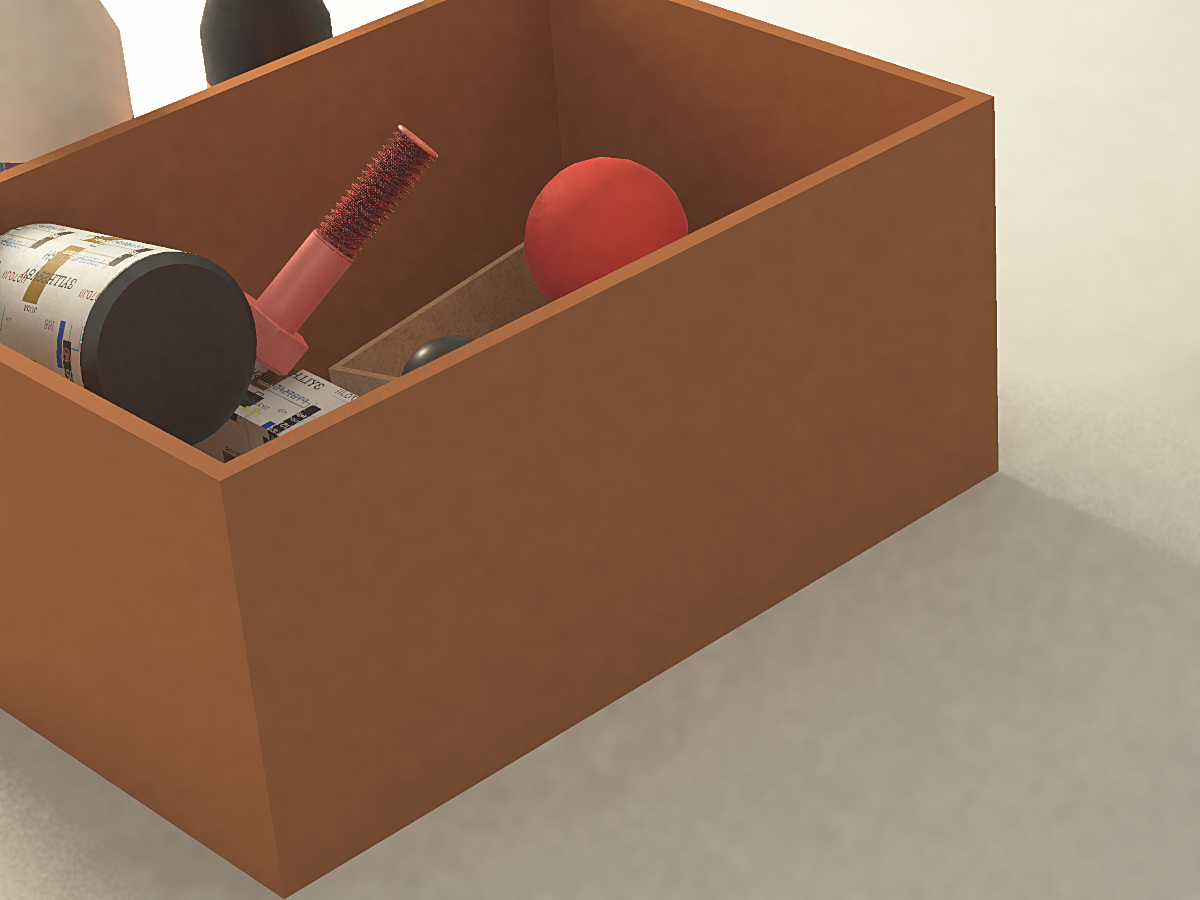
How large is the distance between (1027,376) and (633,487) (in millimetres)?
289

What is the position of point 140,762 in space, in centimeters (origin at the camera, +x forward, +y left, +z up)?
(114.3, 16.6, -11.3)

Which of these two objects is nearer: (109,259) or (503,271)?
(109,259)

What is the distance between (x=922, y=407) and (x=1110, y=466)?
99 mm

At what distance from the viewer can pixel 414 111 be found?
1367 mm

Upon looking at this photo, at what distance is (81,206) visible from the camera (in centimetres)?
125.9

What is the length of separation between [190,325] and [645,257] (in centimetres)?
17.0

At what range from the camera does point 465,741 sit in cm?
113.9

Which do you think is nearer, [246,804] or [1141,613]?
[246,804]

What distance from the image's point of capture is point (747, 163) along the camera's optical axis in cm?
134.4

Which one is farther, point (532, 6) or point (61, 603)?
point (532, 6)

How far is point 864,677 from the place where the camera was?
1.192m

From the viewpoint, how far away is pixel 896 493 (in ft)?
4.171

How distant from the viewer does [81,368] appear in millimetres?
1137

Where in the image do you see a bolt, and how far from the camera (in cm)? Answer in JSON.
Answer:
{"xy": [331, 252], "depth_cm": 120.8}

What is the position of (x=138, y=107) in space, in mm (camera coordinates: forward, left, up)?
(1711, 250, 186)

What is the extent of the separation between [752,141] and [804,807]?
33.4cm

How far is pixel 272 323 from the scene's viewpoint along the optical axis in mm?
1204
